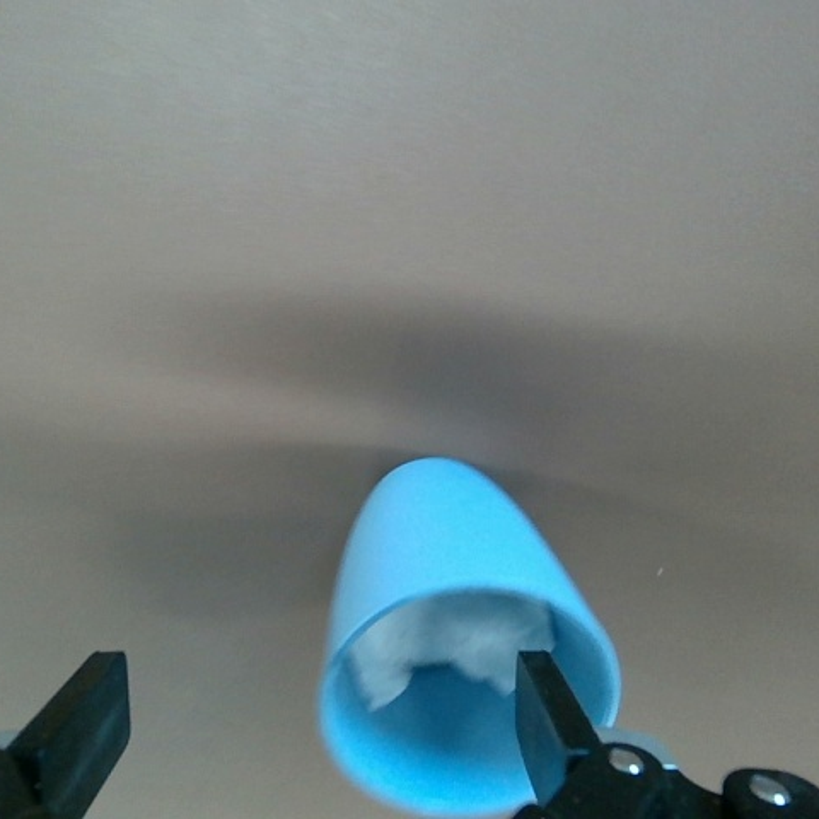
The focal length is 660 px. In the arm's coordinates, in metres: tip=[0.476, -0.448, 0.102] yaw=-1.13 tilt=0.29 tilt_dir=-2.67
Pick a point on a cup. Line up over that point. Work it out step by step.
Cup: pixel (449, 563)
Going straight down, the gripper lands at: (326, 621)
Gap right in the image ≈ 0.034 m
Gap up in the image ≈ 0.014 m
Image right, in the arm's axes = (cos(yaw), sin(yaw)) = (cos(-1.13), sin(-1.13)) = (0.427, -0.904)
Image up, in the arm's axes = (-sin(yaw), cos(yaw)) = (0.904, 0.427)
Move = gap right * image right + gap up * image up = 0.034 * (0.427, -0.904) + 0.014 * (0.904, 0.427) = (0.027, -0.025) m
New position = tip + move = (0.476, -0.448) + (0.027, -0.025) = (0.503, -0.473) m
Distance to move = sqrt(0.027^2 + (-0.025)^2) = 0.037 m
Lined up before the move (within 0.02 m)? 0.037 >= 0.02, so no
